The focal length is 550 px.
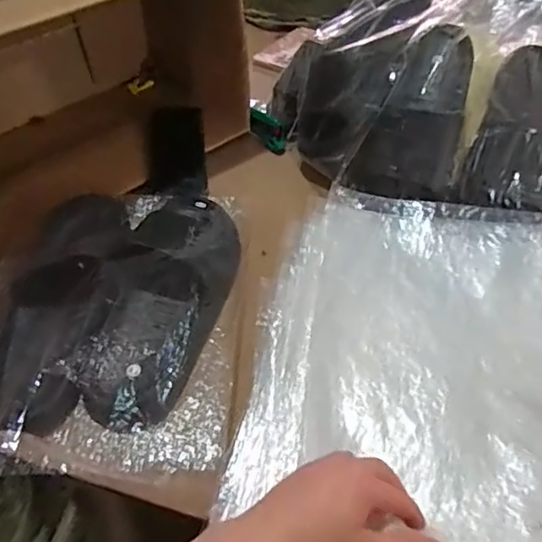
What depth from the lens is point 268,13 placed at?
1.096 m

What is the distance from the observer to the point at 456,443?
0.496 meters

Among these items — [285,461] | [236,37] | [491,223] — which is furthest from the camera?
[236,37]

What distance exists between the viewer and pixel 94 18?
850 mm

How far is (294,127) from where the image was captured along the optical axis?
31.21 inches

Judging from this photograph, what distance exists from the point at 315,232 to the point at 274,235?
0.065 m

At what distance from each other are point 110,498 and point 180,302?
0.426 m

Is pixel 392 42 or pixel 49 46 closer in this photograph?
pixel 392 42

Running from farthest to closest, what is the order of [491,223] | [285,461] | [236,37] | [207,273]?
[236,37], [491,223], [207,273], [285,461]

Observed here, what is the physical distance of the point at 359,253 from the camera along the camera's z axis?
0.624 metres

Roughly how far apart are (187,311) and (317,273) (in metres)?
0.152

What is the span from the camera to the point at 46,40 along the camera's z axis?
0.797 metres

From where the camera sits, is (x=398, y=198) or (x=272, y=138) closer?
(x=398, y=198)

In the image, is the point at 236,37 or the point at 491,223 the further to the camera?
the point at 236,37

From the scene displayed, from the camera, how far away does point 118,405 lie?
18.12 inches

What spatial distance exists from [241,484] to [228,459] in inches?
1.01

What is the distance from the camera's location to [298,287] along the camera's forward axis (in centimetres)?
59.0

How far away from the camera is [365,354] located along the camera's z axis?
1.793 ft

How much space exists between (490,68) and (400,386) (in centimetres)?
46.5

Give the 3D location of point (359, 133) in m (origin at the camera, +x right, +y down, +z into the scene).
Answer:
(0.110, -0.173, 0.690)

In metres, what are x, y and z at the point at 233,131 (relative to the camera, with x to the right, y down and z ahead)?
(-0.056, -0.206, 0.800)

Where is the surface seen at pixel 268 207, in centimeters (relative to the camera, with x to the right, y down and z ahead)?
(-0.3, -8.5, 72.4)

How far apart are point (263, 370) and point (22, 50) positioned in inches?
23.22
